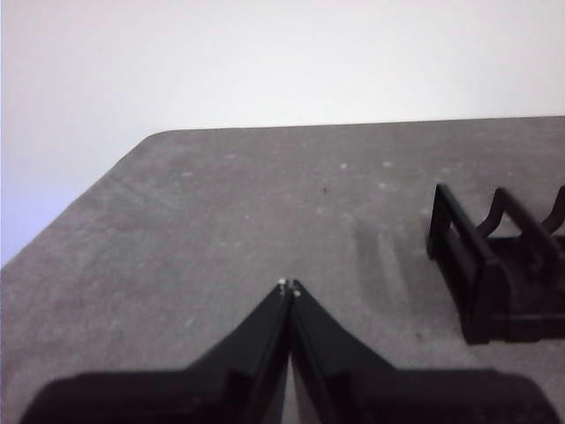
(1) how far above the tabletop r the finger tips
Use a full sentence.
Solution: The tool tip's height over the tabletop is 6.3 inches.
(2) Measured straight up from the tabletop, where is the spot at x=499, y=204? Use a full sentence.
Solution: Measured up from the tabletop, the spot at x=499, y=204 is at 2.5 inches.
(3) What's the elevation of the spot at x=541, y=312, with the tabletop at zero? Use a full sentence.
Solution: The spot at x=541, y=312 is 0.9 inches above the tabletop.
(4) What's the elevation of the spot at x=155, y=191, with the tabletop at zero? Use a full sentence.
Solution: Measured up from the tabletop, the spot at x=155, y=191 is at 0.0 inches.
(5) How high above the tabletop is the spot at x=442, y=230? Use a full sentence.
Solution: Relative to the tabletop, the height of the spot at x=442, y=230 is 1.5 inches.
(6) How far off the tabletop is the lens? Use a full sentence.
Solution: The lens's height over the tabletop is 9.9 inches.
